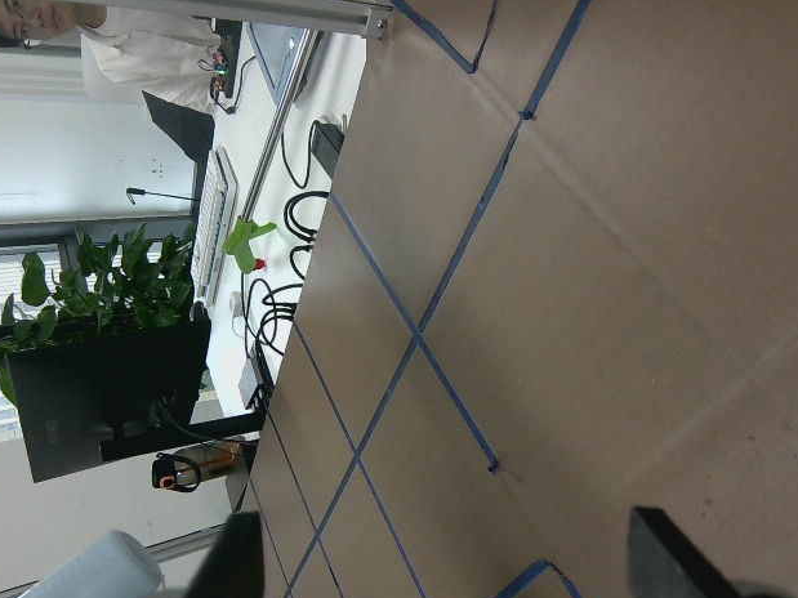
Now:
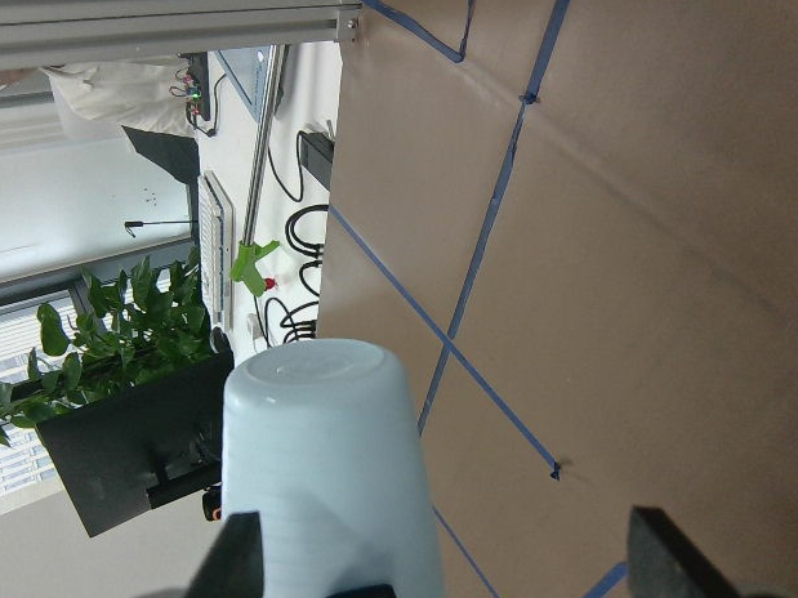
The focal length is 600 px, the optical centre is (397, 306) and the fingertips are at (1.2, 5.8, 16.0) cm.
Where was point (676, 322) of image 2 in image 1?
[620, 335]
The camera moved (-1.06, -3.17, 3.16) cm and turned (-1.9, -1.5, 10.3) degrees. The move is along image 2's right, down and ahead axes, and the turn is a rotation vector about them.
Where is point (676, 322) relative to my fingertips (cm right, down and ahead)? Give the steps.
In image 1: (620, 335)
Lens distortion: small
Corrected for the turn = (620, 335) rotated by (1.9, 1.5, -10.3) degrees = (638, 273)
Disparity in y = 273 - 322 = -49 px
Pixels from centre = 273 - 306 = -33 px
Depth = (focal length * move down - pixels from centre * move ahead) / disparity = (600 * (-3.17) - (-33) * 3.16) / (-49) = (-1902 - (-104.28)) / (-49) = -1797.72 / (-49) = 36.7 cm
Right of the camera = (x - centre x) * depth / focal length = (676 - 397) * 36.7 / 600 = 17.1 cm
Down from the camera = (y - centre y) * depth / focal length = (322 - 306) * 36.7 / 600 = 1.0 cm
From the fingertips = (right, down, depth) - fingertips = (17.1, 1.0, 36.7) - (1.2, 5.8, 16.0) = (15.9, -4.8, 20.7) cm
Would the fingertips close on that exact spot? no
